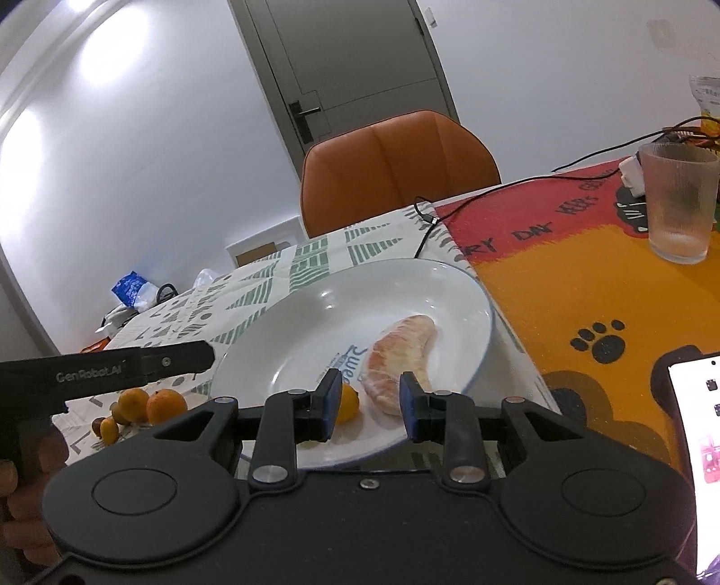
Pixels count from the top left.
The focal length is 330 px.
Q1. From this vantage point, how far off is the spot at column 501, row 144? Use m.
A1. The photo places the spot at column 501, row 144 at a depth of 1.224 m.

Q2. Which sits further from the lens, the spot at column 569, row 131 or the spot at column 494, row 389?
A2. Of the spot at column 494, row 389 and the spot at column 569, row 131, the one with the larger depth is the spot at column 569, row 131.

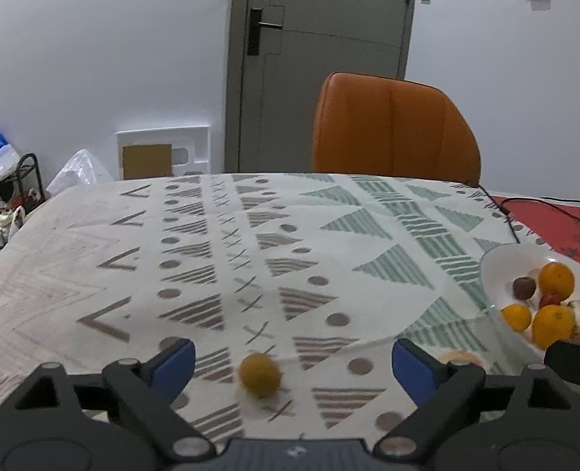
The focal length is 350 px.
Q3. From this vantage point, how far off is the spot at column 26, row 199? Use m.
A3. The photo places the spot at column 26, row 199 at a depth of 1.395 m.

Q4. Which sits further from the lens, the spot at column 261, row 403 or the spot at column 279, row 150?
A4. Of the spot at column 279, row 150 and the spot at column 261, row 403, the one with the larger depth is the spot at column 279, row 150.

